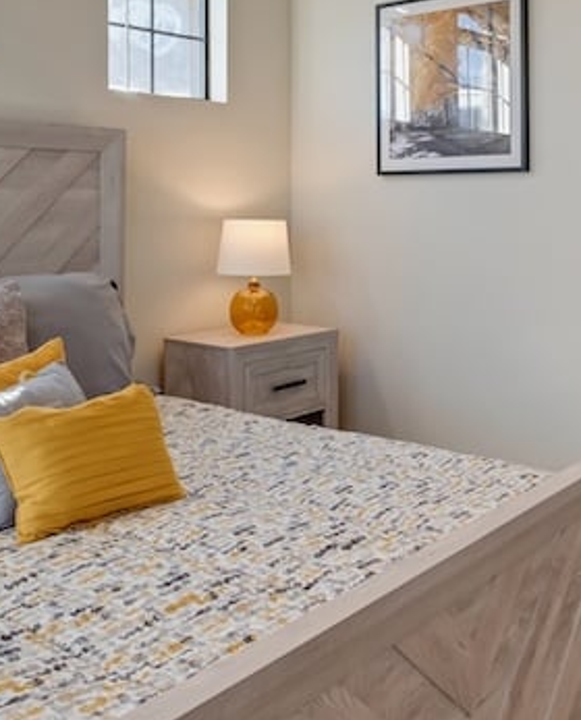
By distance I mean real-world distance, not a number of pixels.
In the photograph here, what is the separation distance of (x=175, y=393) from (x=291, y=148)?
1.31 metres

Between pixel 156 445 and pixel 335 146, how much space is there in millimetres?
2388

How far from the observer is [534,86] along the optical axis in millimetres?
3536

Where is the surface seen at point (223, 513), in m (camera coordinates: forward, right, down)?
(2.05, -0.14, 0.32)

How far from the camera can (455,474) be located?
89.8 inches

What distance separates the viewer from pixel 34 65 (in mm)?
3252

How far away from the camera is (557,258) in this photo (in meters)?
3.57

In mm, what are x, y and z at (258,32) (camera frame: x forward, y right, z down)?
(4104, -145, -1468)

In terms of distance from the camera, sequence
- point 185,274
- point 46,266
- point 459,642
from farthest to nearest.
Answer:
1. point 185,274
2. point 46,266
3. point 459,642

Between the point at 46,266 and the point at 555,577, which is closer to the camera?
the point at 555,577

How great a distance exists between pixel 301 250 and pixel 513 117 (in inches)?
47.5

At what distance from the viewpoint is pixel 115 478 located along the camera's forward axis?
203 cm

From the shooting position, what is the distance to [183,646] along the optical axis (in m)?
1.46

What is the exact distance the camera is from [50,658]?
4.67 ft

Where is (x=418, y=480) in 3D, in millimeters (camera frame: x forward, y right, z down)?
(2244, 297, 276)

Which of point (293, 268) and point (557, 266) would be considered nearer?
point (557, 266)

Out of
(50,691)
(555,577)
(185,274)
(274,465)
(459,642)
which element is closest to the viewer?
(50,691)

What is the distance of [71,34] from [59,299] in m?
1.19

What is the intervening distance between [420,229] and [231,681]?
9.94 feet

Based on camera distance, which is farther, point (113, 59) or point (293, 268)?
point (293, 268)

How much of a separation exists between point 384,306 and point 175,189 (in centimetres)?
104

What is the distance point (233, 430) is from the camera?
2.75 metres

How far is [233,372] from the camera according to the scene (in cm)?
361
